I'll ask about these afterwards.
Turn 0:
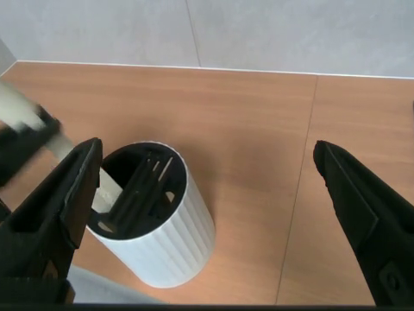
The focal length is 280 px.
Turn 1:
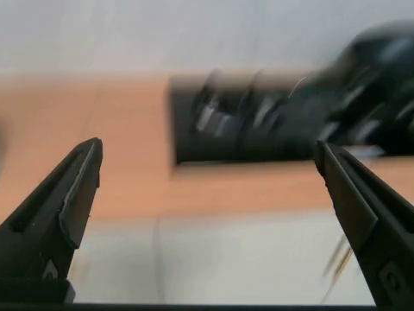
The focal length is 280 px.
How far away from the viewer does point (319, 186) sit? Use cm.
50.1
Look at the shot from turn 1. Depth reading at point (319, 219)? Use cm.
55.7
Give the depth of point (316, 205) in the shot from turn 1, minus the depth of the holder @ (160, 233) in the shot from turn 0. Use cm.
17.9
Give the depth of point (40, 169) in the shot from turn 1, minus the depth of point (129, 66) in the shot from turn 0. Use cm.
-42.7
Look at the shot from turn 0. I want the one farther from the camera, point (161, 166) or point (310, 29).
point (310, 29)
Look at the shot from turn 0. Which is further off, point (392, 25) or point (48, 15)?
point (48, 15)
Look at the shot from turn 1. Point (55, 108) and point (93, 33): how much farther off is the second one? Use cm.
18.4
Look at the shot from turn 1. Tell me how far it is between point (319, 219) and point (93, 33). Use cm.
74.9
